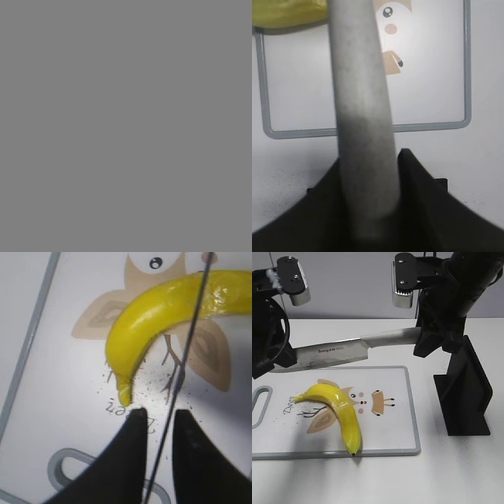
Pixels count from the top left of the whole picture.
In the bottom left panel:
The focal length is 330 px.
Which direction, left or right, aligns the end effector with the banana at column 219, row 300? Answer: Right
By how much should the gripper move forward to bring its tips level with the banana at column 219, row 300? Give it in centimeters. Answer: 13.3 cm
